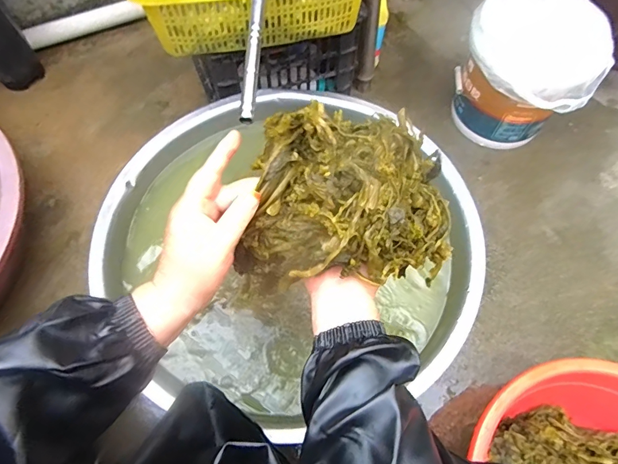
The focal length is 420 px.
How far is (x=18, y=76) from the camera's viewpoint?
1054 millimetres

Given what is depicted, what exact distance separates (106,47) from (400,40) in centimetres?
81.3

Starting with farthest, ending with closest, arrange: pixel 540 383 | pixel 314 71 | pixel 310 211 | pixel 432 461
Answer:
1. pixel 314 71
2. pixel 540 383
3. pixel 310 211
4. pixel 432 461

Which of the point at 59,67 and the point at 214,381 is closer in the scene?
the point at 214,381

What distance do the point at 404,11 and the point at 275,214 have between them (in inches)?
44.19

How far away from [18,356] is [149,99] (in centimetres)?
93.3

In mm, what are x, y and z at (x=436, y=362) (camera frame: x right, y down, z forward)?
(194, 198, 624)

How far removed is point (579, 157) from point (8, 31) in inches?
53.90

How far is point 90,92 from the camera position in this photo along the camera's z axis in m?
1.099

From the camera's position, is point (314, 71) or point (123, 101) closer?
point (314, 71)

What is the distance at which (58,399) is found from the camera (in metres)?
0.306

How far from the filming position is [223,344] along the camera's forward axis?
68.3 centimetres

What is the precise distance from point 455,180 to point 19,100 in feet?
3.519

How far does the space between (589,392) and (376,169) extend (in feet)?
2.132

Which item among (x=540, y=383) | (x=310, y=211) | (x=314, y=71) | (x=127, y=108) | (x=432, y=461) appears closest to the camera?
(x=432, y=461)

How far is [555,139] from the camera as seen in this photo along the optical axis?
1.029 metres

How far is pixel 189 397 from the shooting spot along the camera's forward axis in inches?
19.24

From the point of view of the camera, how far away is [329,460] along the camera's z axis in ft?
1.035

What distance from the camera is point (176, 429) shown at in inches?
18.45

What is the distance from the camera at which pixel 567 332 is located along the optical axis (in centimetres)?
81.0

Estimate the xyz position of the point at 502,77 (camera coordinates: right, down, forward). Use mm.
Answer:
(389, -310, 829)

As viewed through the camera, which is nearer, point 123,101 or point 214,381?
point 214,381

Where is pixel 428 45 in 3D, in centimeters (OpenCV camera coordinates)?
(34.1, -53.0, 118.2)
